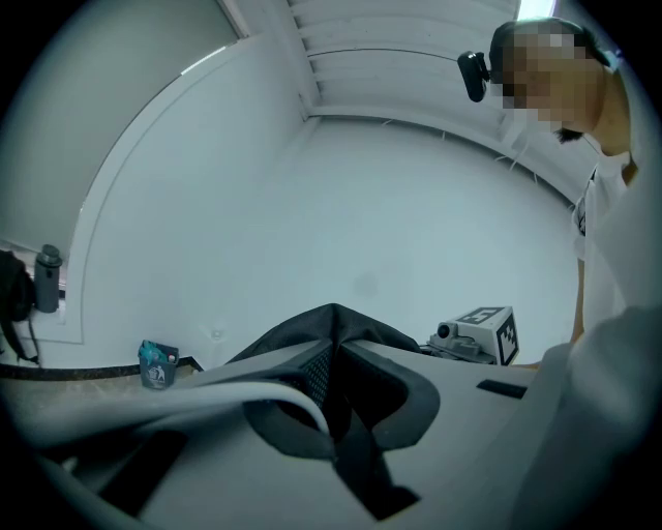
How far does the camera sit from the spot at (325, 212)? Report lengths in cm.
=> About 109.9 centimeters.
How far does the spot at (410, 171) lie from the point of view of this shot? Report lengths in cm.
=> 107.5 centimeters.
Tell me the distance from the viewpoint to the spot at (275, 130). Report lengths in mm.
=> That's 1043 millimeters.
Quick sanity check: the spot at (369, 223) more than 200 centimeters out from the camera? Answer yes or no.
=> no
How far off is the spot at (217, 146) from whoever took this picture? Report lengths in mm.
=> About 701 millimeters.
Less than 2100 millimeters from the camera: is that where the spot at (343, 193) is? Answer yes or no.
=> yes
